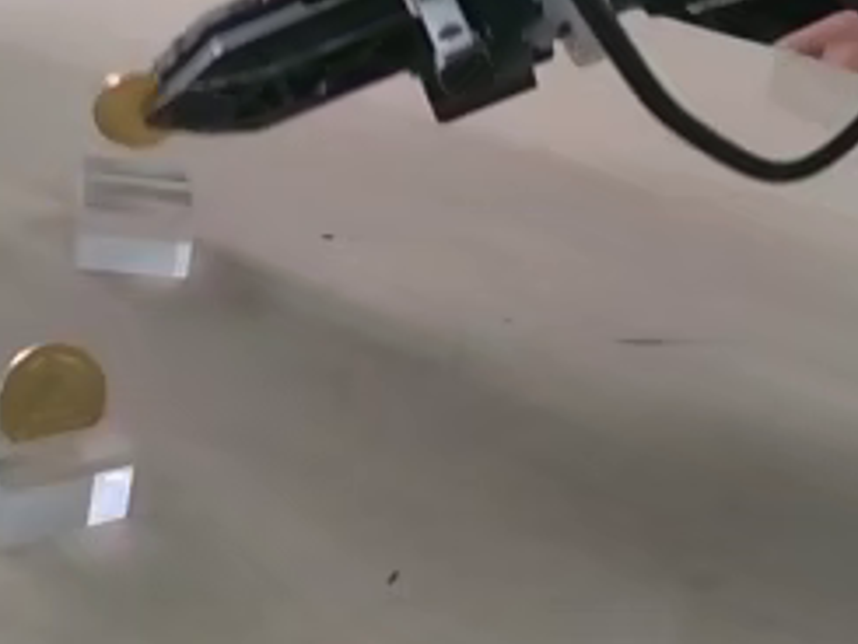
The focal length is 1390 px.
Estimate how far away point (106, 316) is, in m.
0.347
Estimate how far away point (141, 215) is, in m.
0.364
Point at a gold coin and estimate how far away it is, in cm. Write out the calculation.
Position in the image: (57, 386)
Edge pixels: (42, 349), (59, 435)
Span in pixels = √((59 - 42)² + (435 - 349)²) = 88 px
Physical span ≈ 1.8 cm
Depth = focal length · physical span / span in pixels = 1390 · 1.8 / 88 = 28.4 cm
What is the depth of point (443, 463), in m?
0.323
